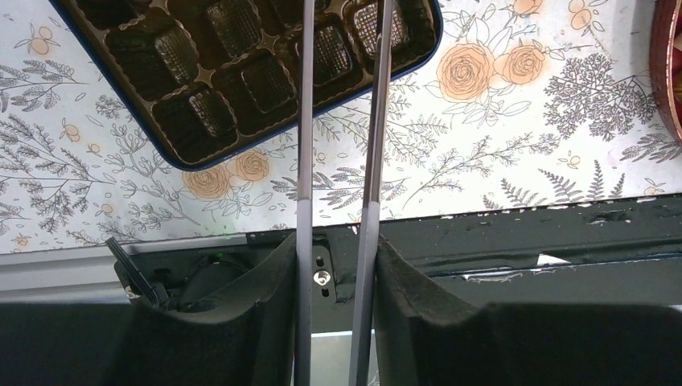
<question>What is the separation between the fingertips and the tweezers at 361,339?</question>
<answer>Approximately 4.6 cm.</answer>
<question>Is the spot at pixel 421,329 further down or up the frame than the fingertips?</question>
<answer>Down.</answer>
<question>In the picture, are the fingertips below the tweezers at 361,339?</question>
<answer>No.</answer>
